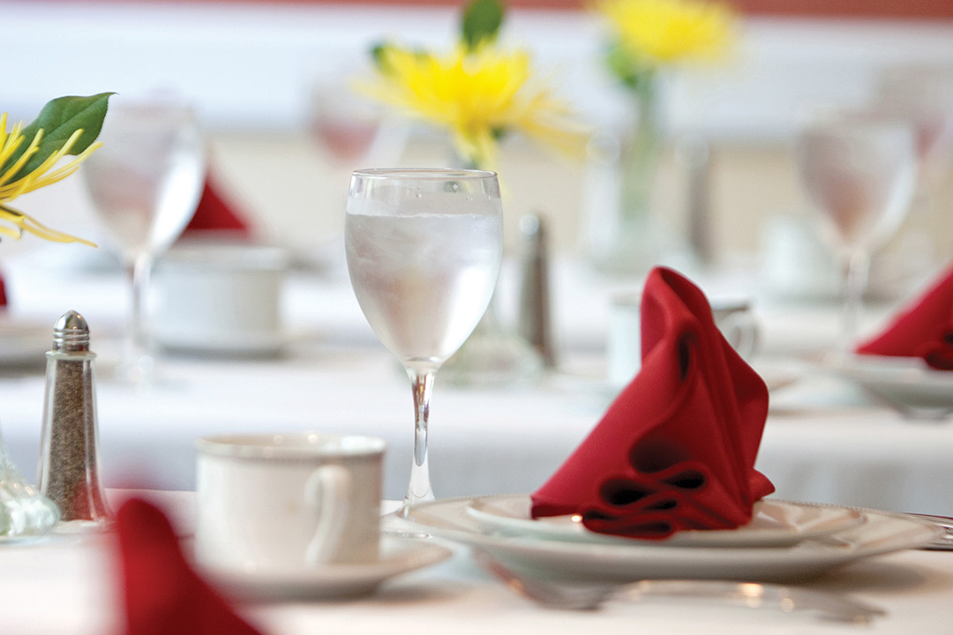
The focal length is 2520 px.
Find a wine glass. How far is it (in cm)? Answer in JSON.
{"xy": [423, 272], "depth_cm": 134.9}
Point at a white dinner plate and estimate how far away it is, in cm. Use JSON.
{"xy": [674, 556], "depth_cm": 119.3}
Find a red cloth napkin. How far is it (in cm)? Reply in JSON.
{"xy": [669, 433], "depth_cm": 130.1}
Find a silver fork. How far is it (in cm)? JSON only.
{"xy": [684, 588], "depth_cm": 116.9}
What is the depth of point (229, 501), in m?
1.163
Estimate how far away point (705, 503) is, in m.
1.250
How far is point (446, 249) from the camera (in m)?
1.348
